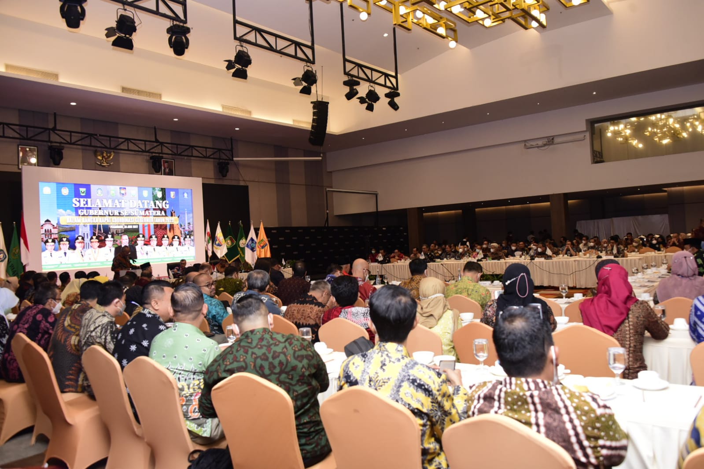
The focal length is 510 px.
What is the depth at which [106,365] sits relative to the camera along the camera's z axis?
276 cm

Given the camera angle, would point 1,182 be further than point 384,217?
No

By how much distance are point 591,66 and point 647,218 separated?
22.3 ft

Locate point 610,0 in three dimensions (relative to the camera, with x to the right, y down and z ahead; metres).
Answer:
(5.89, -5.34, 11.65)

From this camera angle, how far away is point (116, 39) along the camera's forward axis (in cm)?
775

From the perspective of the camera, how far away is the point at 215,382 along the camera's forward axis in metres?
2.23

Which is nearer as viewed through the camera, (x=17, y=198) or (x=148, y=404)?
(x=148, y=404)

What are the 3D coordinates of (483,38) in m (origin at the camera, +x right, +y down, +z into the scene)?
(3.36, -5.02, 13.03)

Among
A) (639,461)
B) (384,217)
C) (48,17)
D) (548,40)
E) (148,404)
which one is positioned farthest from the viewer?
(384,217)

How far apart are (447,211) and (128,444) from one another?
60.8 feet

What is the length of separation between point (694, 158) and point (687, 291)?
10354 millimetres

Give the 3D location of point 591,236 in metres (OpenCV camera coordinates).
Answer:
(8.08, 0.07, 17.25)

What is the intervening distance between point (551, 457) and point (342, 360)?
2.04 m

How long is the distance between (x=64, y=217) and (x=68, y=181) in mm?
847

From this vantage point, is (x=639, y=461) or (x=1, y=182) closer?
(x=639, y=461)

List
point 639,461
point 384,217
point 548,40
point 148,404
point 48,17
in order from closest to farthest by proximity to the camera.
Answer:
point 639,461, point 148,404, point 48,17, point 548,40, point 384,217

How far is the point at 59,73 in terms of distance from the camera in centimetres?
1094

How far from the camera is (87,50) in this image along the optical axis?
1131cm

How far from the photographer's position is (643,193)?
16.6 m

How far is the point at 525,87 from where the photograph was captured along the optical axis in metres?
12.8

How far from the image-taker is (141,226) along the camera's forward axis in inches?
509

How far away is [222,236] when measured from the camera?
581 inches

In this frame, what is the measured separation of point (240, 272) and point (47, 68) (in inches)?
234
